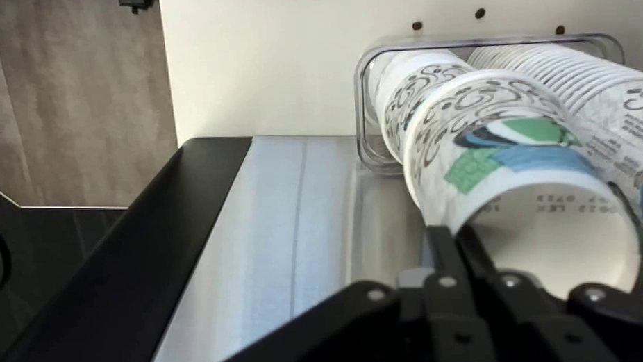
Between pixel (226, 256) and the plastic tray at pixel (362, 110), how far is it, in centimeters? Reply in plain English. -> The Euclidean distance from the plastic tray at pixel (362, 110) to pixel (226, 256) measures 17.8 centimeters.
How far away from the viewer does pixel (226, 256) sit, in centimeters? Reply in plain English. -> The distance from the camera to pixel (226, 256) is 32.0 centimeters.
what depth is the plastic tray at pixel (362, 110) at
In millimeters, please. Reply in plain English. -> Seen from the camera, the plastic tray at pixel (362, 110) lies at a depth of 428 millimeters.
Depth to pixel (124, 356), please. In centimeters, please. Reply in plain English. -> The estimated depth of pixel (124, 356) from the camera is 23.8 centimeters.
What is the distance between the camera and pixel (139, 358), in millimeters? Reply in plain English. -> Pixel (139, 358) sits 236 millimeters from the camera.
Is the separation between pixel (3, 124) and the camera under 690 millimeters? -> Nope.
